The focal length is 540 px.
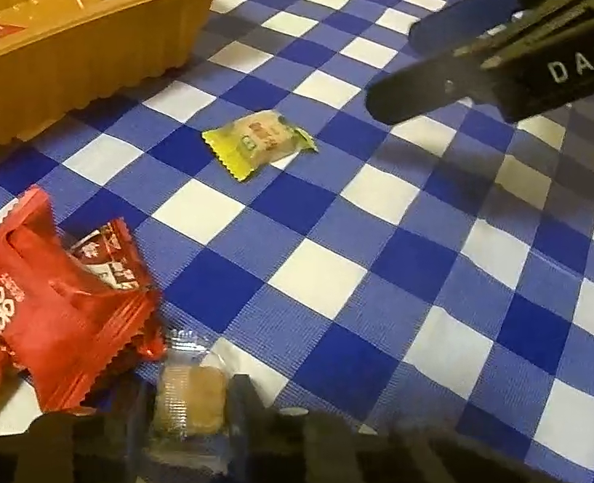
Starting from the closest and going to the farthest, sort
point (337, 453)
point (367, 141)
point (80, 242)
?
point (337, 453) < point (80, 242) < point (367, 141)

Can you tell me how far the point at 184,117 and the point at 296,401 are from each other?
0.503ft

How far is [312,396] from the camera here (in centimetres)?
17.0

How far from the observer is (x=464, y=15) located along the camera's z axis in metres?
0.221

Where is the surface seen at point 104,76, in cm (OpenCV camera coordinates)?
(-9.3, -8.3, 24.9)

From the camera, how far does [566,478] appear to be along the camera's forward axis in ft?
0.514

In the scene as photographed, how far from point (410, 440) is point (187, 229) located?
0.468 ft

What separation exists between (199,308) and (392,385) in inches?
2.84

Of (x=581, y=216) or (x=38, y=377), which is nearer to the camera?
(x=38, y=377)

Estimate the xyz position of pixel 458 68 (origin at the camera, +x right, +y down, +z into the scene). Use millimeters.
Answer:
(59, -60, 180)

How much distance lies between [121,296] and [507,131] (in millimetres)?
223

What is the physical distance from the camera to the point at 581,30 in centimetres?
12.9

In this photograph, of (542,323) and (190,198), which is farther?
(190,198)

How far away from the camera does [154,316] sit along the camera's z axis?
172 millimetres

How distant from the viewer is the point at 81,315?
0.140m

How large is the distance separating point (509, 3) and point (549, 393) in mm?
160

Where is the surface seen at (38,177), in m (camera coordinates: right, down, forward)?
(-0.115, -0.030, 0.223)

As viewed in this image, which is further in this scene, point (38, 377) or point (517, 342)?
point (517, 342)

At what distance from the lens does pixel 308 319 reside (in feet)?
0.620

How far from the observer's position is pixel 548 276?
0.214 metres

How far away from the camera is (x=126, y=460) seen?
9.0 centimetres

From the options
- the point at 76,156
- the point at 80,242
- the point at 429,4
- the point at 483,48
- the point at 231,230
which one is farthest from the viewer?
the point at 429,4
